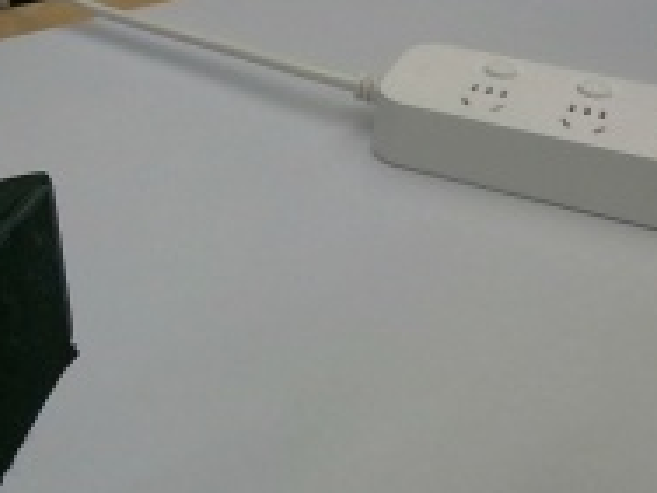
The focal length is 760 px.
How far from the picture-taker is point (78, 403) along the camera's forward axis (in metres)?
0.230

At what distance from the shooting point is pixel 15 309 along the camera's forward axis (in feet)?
0.282

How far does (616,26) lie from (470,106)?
0.227 m

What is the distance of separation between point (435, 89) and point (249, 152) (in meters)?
0.088

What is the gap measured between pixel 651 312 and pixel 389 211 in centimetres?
10.8

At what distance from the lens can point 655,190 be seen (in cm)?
29.8

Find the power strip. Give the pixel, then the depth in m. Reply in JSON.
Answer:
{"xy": [623, 134], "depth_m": 0.307}

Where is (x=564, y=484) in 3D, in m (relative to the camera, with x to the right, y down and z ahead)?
(0.066, 0.066, 0.211)

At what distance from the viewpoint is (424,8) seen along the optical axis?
506mm

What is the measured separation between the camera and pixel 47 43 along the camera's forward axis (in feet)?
1.457

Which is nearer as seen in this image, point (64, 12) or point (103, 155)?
point (103, 155)

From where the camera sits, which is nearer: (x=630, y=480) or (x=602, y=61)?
(x=630, y=480)

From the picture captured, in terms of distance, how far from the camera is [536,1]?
1.716ft

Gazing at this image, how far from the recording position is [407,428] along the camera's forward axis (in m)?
0.225

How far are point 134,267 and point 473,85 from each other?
167 mm

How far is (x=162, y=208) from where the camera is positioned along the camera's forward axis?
0.313 meters

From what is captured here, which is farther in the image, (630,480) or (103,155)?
(103,155)

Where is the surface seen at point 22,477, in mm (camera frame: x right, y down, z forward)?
(-84, 64, 208)
